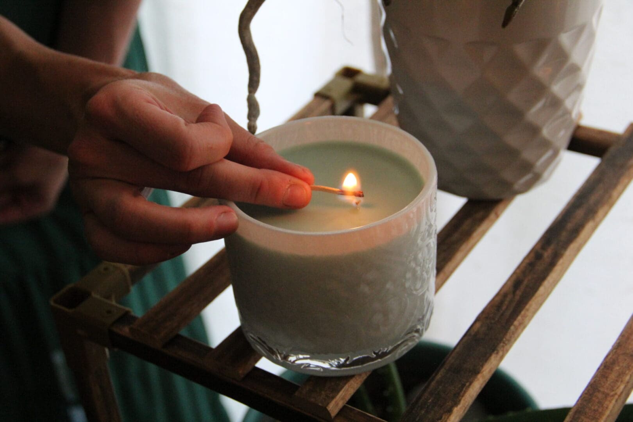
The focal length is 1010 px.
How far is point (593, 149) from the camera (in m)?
0.605
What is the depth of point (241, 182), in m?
0.418
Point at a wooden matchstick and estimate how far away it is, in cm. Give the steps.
Pixel: (337, 191)
Opposite edges: (310, 186), (364, 195)
Span in pixels = sqrt((364 - 310)^2 + (195 - 186)^2) = 55 px
Actual span: about 2.3 cm
Depth = focal length * actual span / span in pixels = 1010 * 2.3 / 55 = 42.2 cm
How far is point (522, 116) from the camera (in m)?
0.485
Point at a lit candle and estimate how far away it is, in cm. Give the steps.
Pixel: (339, 252)
Opposite edges: (305, 371), (377, 122)
Span in pixels = sqrt((377 - 305)^2 + (371 - 122)^2) = 259 px
Actual span: about 10.9 cm
Depth = focal length * actual span / span in pixels = 1010 * 10.9 / 259 = 42.5 cm
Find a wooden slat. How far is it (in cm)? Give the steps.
Pixel: (185, 301)
Opposite edges: (145, 337), (228, 263)
Span in pixels = sqrt((228 - 145)^2 + (337 - 263)^2) = 111 px
Actual span: about 5.6 cm
Depth = focal length * actual span / span in pixels = 1010 * 5.6 / 111 = 51.0 cm
